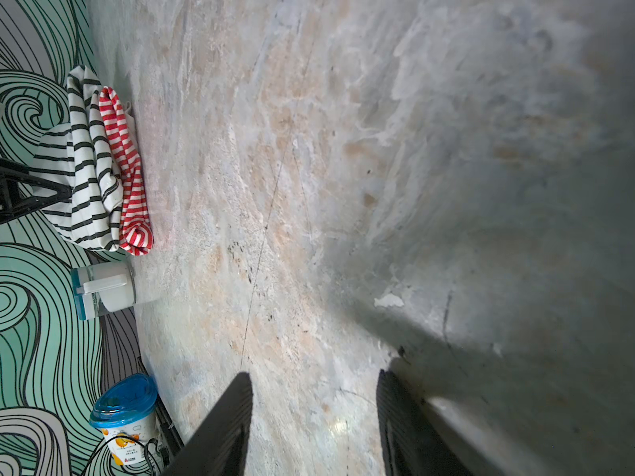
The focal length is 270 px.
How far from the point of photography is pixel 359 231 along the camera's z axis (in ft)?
0.32

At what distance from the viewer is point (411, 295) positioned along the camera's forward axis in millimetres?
85

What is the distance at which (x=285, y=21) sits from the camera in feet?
0.35

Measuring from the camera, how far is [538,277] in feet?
0.20

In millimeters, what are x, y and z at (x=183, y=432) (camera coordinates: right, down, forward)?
(-183, 248, 363)

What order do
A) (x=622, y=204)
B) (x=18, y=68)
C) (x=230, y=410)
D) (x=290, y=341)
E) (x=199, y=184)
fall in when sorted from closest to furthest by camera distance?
1. (x=622, y=204)
2. (x=230, y=410)
3. (x=290, y=341)
4. (x=199, y=184)
5. (x=18, y=68)

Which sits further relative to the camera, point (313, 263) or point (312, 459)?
point (312, 459)

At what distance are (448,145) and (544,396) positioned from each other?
0.200ft

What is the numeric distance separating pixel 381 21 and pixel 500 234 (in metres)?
0.07

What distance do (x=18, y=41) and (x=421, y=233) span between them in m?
0.70

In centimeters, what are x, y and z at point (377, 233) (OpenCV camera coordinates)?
(2.0, -0.1, 9.1)

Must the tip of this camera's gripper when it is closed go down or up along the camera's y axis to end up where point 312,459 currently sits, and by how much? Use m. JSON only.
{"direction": "down", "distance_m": 0.059}

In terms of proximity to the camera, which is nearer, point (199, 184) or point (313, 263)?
point (313, 263)

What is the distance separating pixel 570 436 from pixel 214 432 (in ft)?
0.27

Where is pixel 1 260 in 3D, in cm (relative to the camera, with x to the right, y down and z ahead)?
(-53.6, 3.5, 44.2)

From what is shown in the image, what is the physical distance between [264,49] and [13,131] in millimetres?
589

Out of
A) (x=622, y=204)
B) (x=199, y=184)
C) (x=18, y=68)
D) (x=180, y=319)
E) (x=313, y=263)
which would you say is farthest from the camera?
(x=18, y=68)

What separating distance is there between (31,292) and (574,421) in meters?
0.70

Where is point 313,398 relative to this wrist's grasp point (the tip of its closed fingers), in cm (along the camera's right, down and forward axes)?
(0.1, 2.4, 3.7)

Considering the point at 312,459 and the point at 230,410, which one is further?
the point at 312,459

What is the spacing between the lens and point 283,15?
107 millimetres

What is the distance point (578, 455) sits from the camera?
0.06m

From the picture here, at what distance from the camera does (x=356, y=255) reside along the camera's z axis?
99 millimetres

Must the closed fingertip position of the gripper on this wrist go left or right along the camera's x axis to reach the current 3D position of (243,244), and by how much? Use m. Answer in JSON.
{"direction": "left", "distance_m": 0.042}

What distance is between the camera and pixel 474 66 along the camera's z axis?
64 millimetres

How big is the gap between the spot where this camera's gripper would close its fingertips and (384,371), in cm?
2.7

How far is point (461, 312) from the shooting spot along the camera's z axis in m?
0.07
